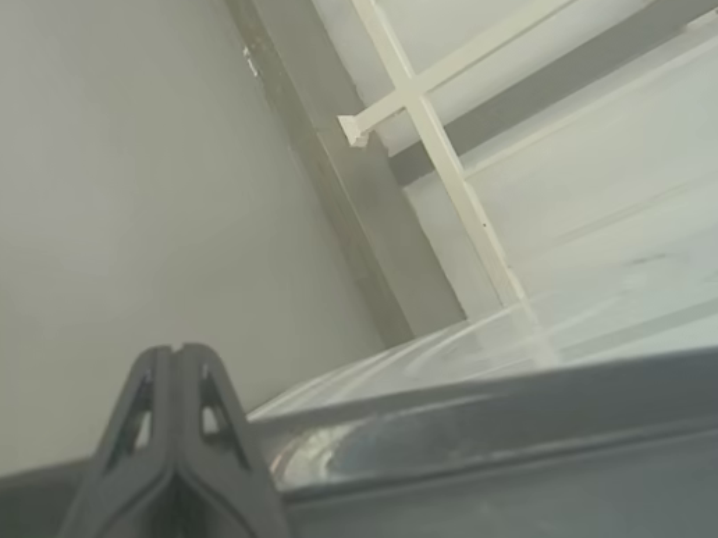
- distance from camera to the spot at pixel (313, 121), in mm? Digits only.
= 1138
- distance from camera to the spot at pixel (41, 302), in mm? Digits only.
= 728
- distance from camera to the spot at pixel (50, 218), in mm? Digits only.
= 779
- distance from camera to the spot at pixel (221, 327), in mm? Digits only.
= 948
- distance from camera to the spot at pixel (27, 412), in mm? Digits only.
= 665
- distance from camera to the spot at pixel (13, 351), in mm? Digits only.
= 676
